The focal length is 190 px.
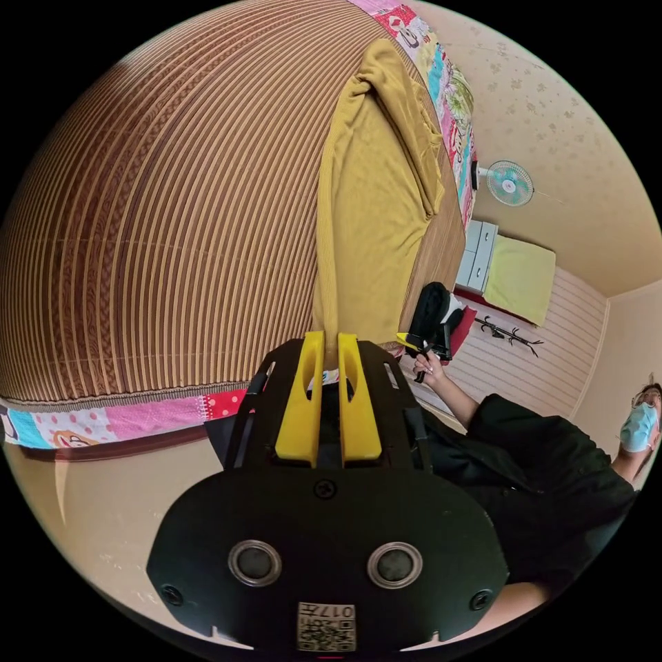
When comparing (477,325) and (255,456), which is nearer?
(255,456)

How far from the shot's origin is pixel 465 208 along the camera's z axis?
935 millimetres

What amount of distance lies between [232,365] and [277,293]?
0.104 meters

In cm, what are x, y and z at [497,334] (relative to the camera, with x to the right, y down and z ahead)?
(214.0, -5.4, 200.4)

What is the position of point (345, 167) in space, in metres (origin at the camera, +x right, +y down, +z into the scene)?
(0.017, -0.238, 0.208)

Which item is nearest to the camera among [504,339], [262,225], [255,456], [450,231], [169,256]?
[255,456]

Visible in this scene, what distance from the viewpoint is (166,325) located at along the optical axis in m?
0.145

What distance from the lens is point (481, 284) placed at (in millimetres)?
1801

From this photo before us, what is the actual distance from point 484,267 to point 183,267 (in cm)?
257.5

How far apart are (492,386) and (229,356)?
122.05 inches

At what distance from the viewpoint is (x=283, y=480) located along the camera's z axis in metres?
0.048

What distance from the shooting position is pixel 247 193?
150 millimetres

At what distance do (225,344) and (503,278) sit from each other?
270.0cm

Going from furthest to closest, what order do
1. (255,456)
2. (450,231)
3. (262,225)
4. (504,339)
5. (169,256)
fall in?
(504,339)
(450,231)
(262,225)
(169,256)
(255,456)

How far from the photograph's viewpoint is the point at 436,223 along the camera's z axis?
613 mm

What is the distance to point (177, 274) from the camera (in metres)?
0.137

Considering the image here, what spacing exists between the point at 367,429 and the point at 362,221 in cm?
31.3

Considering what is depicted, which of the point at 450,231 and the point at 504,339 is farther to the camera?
the point at 504,339

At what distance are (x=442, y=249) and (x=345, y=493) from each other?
100.8 cm

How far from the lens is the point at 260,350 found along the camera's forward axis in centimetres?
23.7

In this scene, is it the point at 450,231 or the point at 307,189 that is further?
the point at 450,231

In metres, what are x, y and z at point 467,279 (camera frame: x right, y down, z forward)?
(1.552, -0.688, 1.886)

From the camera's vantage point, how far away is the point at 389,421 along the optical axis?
7.2 centimetres
